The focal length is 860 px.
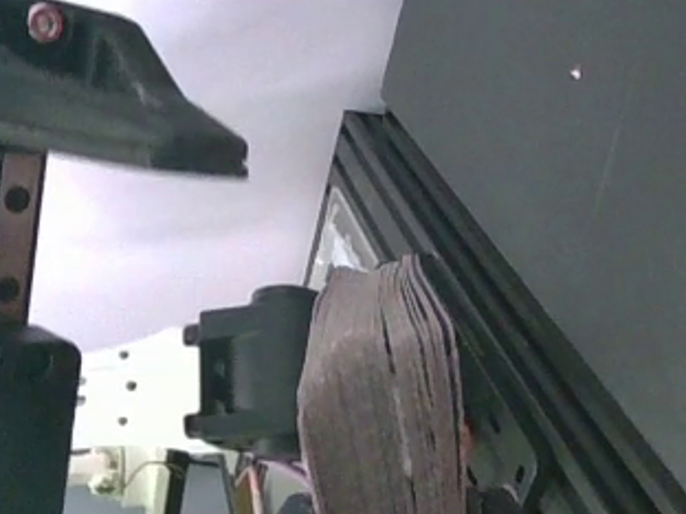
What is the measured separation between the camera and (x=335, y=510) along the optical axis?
7.3cm

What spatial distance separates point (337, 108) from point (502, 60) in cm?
26.2

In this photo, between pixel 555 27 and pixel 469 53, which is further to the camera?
pixel 469 53

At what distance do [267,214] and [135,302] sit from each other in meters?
0.14

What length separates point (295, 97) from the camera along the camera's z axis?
2.351 ft

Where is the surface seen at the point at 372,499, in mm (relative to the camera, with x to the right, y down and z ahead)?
(3, 20, 73)

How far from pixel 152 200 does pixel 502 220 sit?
35.9 centimetres

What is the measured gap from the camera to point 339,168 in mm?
743

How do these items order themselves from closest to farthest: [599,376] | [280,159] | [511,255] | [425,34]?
1. [599,376]
2. [511,255]
3. [425,34]
4. [280,159]

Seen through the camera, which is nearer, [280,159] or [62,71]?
[62,71]

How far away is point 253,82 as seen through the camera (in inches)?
27.57

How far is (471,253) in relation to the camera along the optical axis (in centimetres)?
51.8

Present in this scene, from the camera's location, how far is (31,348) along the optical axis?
180 mm

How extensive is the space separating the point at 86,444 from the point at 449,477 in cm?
40.5

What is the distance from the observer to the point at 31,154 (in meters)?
0.18

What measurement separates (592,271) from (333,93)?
37.7cm

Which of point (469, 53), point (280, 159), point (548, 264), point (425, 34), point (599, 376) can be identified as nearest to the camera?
point (599, 376)

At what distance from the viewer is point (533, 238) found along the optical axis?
0.45 m

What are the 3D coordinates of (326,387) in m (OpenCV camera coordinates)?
(-0.001, 0.011, 0.073)

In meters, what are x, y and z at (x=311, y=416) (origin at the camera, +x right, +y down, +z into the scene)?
(-0.003, 0.013, 0.074)

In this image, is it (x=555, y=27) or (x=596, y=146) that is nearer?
(x=596, y=146)

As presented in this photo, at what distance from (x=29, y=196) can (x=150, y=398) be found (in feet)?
0.89

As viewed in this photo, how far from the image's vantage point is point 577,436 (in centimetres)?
40.3
